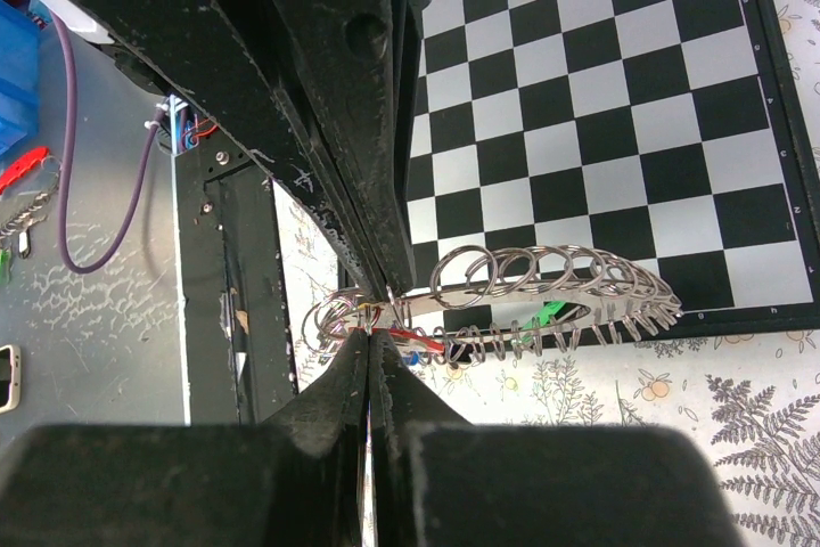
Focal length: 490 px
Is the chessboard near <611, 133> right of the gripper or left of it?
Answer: Right.
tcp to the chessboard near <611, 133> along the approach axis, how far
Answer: 8.2 in.
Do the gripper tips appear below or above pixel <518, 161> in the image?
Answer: Below.
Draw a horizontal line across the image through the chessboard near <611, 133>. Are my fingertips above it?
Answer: No.
